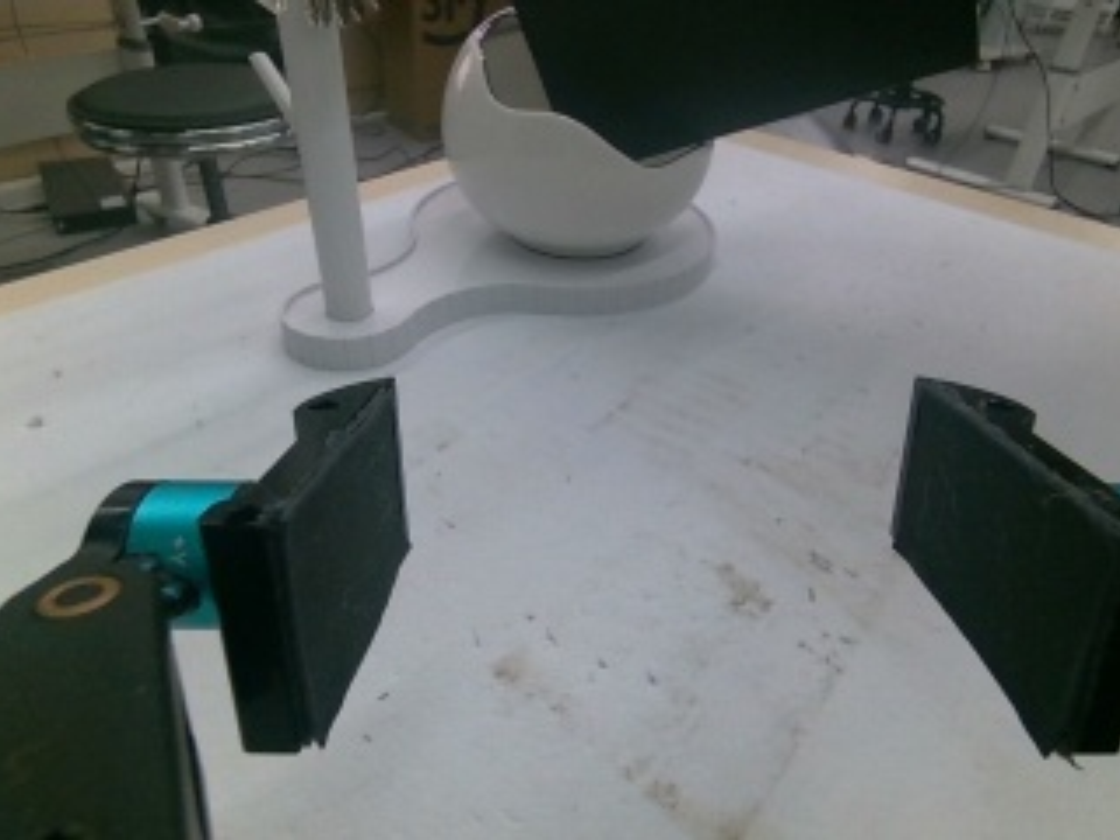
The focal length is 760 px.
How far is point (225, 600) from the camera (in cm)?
7.4
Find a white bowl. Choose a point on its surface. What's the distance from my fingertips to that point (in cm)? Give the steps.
Where the fingertips would meet: pixel (649, 470), depth ≈ 11.4 cm
White bowl: pixel (554, 187), depth ≈ 34.0 cm
Ahead = object depth − fingertip depth = 34.0 − 11.4 = 22.6 cm
Right of the fingertips ≈ -2.3 cm
Down from the fingertips ≈ -11.2 cm
Distance = √(ahead² + right² + down²) = √(22.6² + (-2.3)² + (-11.2)²) = 25.3 cm
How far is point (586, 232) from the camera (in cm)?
35.9
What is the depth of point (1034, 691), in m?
0.080
